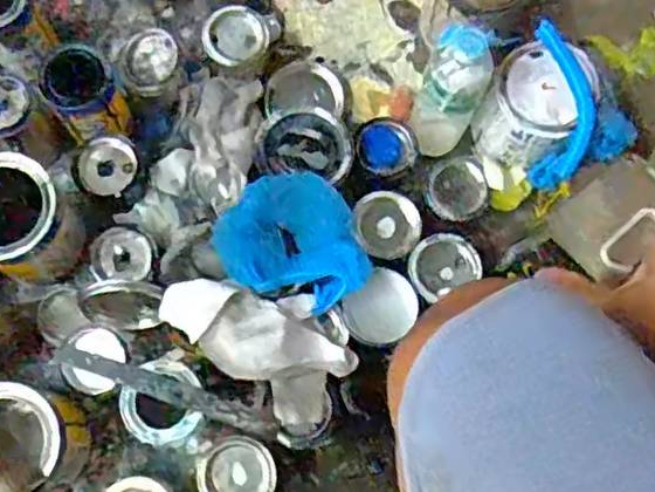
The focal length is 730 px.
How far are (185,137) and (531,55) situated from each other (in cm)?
37.0

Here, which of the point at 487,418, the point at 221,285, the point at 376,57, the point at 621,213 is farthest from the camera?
the point at 376,57

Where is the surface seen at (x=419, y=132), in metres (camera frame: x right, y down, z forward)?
(0.105, -0.130, 0.839)

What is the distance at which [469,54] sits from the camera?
2.188ft

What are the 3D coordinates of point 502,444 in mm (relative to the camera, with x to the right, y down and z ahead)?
(82, 93, 346)

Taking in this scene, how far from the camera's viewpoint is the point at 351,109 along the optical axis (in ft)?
2.824

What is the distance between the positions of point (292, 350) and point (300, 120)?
9.19 inches

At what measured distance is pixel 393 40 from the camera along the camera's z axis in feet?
2.921

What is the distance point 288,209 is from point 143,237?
162 mm

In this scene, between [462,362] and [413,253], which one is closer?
[462,362]

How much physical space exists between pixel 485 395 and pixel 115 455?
0.522 meters

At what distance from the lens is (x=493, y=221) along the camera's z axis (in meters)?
0.836

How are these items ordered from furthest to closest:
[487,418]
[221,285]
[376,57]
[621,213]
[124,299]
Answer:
[376,57]
[124,299]
[221,285]
[621,213]
[487,418]

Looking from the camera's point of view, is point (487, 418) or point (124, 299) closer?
point (487, 418)

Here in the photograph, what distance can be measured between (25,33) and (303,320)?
41.2cm

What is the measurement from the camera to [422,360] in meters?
0.360

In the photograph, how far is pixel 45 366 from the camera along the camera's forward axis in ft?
2.465

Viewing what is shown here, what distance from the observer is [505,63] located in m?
0.747

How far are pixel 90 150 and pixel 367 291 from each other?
32.6 cm

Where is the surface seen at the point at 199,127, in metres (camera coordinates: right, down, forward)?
(-0.140, -0.130, 0.788)

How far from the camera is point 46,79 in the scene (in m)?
0.739

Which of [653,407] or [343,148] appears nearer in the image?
[653,407]

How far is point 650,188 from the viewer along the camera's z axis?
626 millimetres
